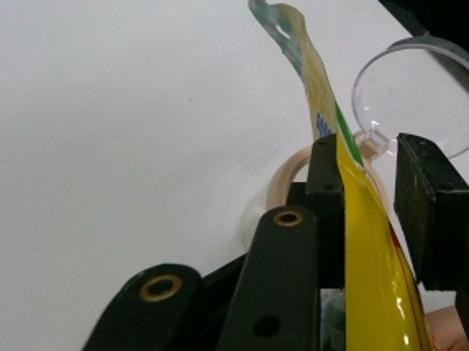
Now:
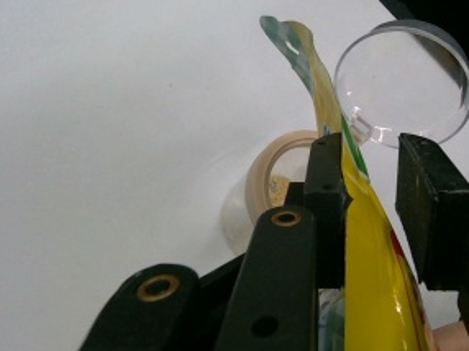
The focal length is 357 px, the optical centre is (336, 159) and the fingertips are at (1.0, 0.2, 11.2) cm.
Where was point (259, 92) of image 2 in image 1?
[276, 106]
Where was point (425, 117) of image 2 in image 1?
[441, 130]
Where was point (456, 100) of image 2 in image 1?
out of view
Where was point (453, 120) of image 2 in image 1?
out of view
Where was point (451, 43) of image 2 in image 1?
[468, 59]
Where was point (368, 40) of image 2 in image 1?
[385, 57]
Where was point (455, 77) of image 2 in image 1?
out of view
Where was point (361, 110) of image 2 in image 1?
[379, 125]
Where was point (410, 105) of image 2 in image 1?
[427, 119]
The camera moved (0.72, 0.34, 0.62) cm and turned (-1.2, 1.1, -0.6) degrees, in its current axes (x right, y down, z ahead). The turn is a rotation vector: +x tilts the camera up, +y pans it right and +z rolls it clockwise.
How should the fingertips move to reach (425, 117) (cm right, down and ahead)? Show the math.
Match in image 1: (441, 130)
Lens distortion: small
With the camera's turn undone = (441, 130) rotated by (1.2, -1.1, 0.6) degrees = (434, 124)
Disparity in x = 434 - 425 = 9 px, too small to triangulate
Depth by eye ≈ 21.4 cm
Right of the camera = (x - centre x) * depth / focal length = (425 - 336) * 21.4 / 357 = 5.3 cm
Down from the camera = (y - centre y) * depth / focal length = (117 - 159) * 21.4 / 357 = -2.5 cm
Offset = (right, down, depth) - fingertips = (5.3, -2.5, 21.4) - (1.0, 0.2, 11.2) = (4.3, -2.7, 10.2) cm
Would closing now pinch that exact spot? no
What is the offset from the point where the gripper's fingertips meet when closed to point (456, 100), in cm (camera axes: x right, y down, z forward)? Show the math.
Match in image 1: out of view, so can't triangulate
Depth by eye ≈ 19.9 cm
Right of the camera = (x - centre x) * depth / focal length = (456 - 336) * 19.9 / 357 = 6.7 cm
Down from the camera = (y - centre y) * depth / focal length = (100 - 159) * 19.9 / 357 = -3.3 cm
Offset = (right, down, depth) - fingertips = (6.7, -3.3, 19.9) - (1.0, 0.2, 11.2) = (5.7, -3.5, 8.7) cm
Would closing now pinch that exact spot? no
